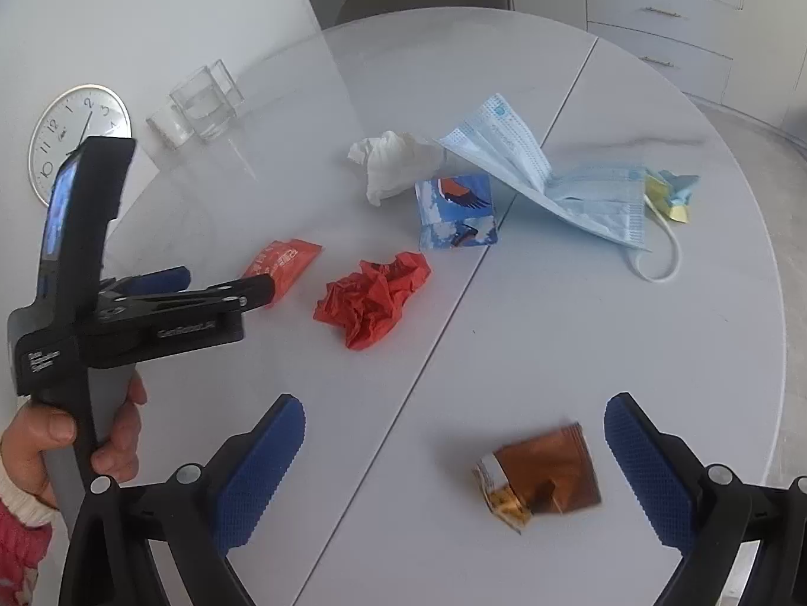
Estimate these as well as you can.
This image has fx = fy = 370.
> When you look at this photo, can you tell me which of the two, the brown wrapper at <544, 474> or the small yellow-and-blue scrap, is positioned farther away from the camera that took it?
small yellow-and-blue scrap
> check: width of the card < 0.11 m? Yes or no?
Yes
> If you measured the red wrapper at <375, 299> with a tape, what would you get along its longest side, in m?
0.071
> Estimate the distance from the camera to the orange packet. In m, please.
0.279
